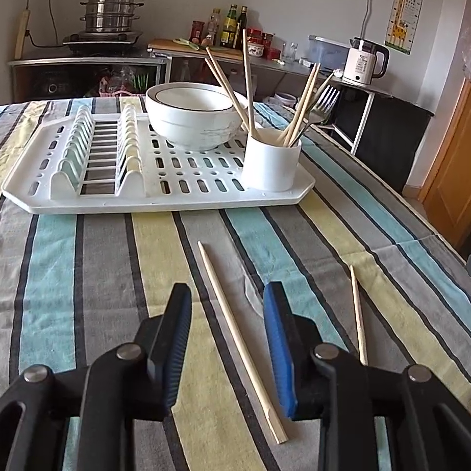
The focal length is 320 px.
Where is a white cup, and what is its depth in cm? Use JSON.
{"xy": [271, 167], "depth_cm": 36.9}
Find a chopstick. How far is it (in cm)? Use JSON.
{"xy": [271, 416], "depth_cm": 17.2}
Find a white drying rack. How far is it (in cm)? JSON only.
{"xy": [87, 162], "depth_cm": 38.5}
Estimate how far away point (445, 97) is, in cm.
164.7
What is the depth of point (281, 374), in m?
0.074
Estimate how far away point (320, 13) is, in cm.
151.2
